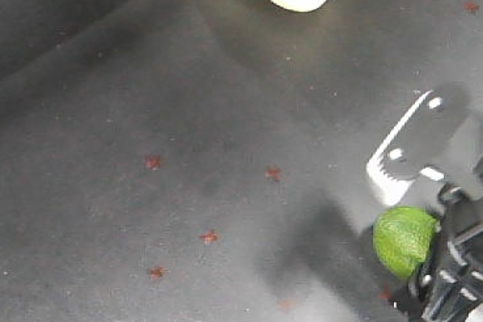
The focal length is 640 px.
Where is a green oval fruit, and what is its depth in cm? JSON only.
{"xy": [406, 228], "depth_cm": 46.8}
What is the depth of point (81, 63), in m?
0.538
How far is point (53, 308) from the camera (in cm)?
47.0
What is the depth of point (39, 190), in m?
0.498
